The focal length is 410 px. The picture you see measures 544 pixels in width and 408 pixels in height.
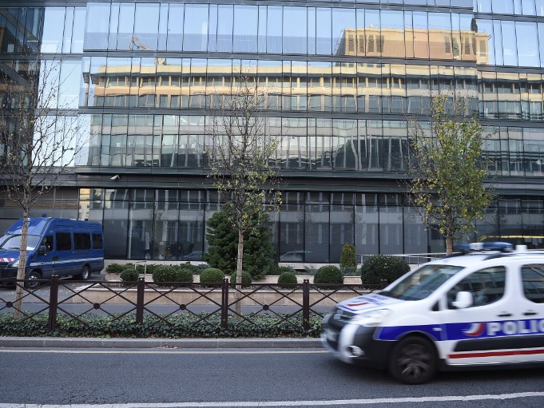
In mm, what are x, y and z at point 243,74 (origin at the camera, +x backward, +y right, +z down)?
(-23806, -1667, -7487)

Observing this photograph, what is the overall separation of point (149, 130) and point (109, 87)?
3.63 meters

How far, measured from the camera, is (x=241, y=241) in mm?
10693

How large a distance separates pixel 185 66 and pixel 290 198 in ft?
32.7

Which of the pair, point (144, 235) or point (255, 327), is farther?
point (144, 235)

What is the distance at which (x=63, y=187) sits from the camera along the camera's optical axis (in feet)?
80.8

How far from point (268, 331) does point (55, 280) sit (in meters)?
4.50

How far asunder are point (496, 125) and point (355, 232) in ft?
36.7

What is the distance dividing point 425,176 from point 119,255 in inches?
682

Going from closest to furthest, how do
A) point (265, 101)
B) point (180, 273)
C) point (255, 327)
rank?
point (255, 327)
point (180, 273)
point (265, 101)

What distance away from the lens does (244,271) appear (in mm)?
16267

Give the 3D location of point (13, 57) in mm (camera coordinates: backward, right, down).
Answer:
(-25252, -15967, -9095)

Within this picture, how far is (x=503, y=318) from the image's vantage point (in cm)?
574

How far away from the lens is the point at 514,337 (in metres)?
5.71

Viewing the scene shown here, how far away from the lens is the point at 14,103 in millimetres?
16536

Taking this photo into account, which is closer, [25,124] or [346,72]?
[25,124]

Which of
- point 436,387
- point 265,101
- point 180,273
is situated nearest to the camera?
point 436,387

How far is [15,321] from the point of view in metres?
8.43

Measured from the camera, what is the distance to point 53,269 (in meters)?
16.9

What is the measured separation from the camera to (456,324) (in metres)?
5.64

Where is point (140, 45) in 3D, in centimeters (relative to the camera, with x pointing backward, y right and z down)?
(-2442, -781, -947)

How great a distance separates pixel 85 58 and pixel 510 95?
26.3 meters
